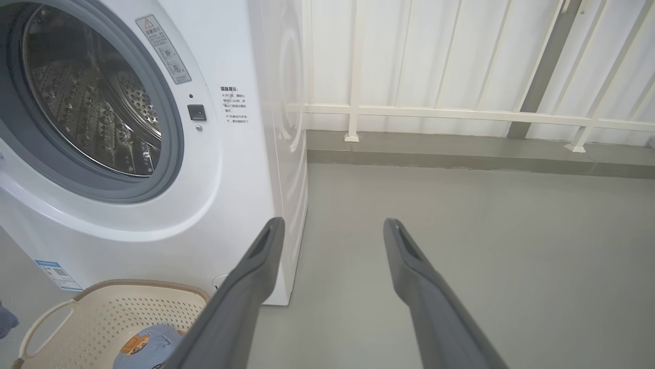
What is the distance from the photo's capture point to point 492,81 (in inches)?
45.93

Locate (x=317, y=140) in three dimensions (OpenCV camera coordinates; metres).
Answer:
(-0.043, -0.325, 1.284)

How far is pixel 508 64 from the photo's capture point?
44.20 inches

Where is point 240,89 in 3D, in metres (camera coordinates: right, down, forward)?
(-0.106, -0.142, 0.312)

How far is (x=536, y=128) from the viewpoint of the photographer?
1300mm

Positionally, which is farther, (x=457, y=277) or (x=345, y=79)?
(x=345, y=79)

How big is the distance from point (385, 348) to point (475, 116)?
1.144 meters

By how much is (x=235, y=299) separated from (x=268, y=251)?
21mm

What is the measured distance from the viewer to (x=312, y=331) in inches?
21.98

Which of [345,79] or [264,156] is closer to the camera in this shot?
[264,156]

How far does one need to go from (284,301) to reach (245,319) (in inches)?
21.51

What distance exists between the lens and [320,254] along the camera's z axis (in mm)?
744

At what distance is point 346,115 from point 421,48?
44.5 cm

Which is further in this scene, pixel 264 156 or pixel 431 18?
pixel 431 18

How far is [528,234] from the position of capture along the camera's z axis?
32.06 inches

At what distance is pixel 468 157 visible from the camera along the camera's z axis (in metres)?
1.151

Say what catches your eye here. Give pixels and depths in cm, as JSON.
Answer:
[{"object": "basket", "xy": [102, 308], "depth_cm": 50.6}, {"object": "white railing", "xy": [461, 113], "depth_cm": 118.3}]

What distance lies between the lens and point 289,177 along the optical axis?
1.766 feet
